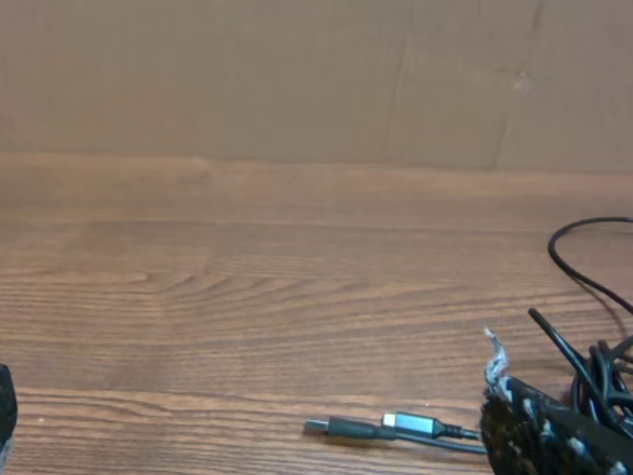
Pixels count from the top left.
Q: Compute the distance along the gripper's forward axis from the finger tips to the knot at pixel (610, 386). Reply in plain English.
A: The knot at pixel (610, 386) is 0.125 m ahead.
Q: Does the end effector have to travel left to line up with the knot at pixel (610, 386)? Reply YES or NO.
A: NO
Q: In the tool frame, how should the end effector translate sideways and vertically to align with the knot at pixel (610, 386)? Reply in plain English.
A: You'd move 0.195 m right and 0.123 m down.
